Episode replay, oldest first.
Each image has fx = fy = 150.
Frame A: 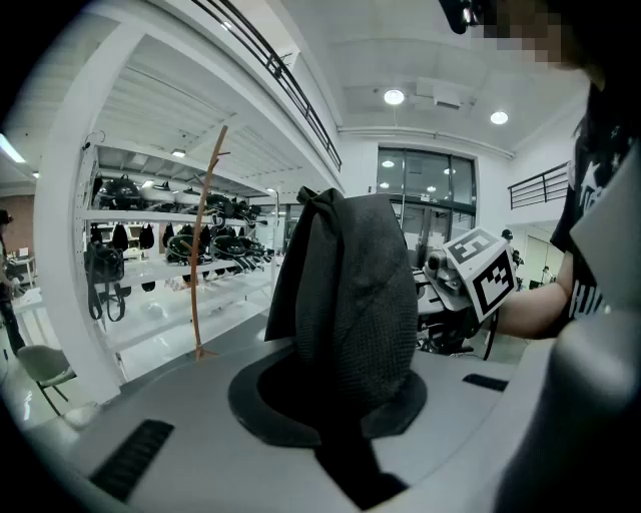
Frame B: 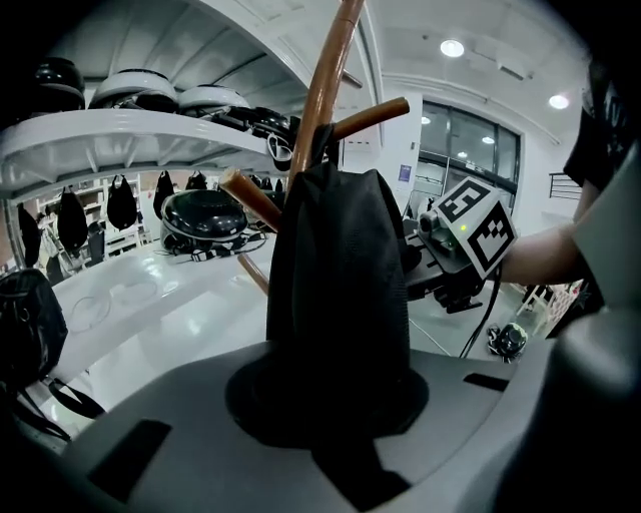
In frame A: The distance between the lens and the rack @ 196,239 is 76 cm.
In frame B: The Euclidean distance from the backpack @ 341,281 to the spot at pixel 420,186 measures 508 cm.
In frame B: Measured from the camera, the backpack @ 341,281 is 9 cm away.
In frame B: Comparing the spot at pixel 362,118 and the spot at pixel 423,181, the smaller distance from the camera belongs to the spot at pixel 362,118.
